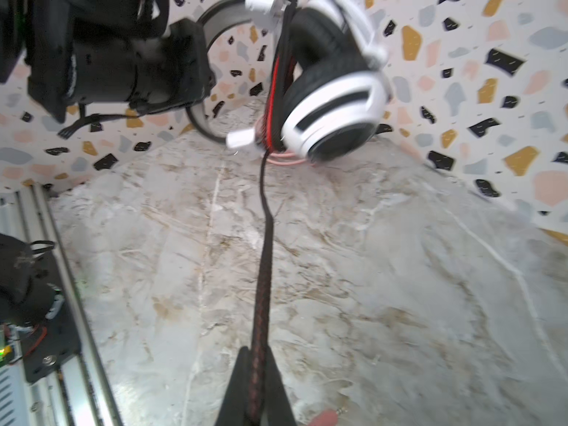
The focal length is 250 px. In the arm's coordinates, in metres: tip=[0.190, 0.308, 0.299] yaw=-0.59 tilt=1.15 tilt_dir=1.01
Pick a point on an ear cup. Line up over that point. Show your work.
Ear cup: at (317, 38)
Going straight down, the gripper lands at: (266, 409)
Error right in the image ≈ 0.059 m
Error up in the image ≈ 0.226 m
Image right, in the arm's axes = (cos(yaw), sin(yaw)) = (cos(-0.59), sin(-0.59)) = (0.831, -0.556)
Image up, in the arm's axes = (-sin(yaw), cos(yaw)) = (0.556, 0.831)
Move = error right × image right + error up × image up = 0.059 × (0.831, -0.556) + 0.226 × (0.556, 0.831) = (0.175, 0.155) m
New position = tip + move = (0.190, 0.308) + (0.175, 0.155) = (0.365, 0.463) m
Length of the move = √(0.175² + 0.155²) = 0.234 m
Lined up before moving (within 0.02 m)? 0.234 ≥ 0.02, so no
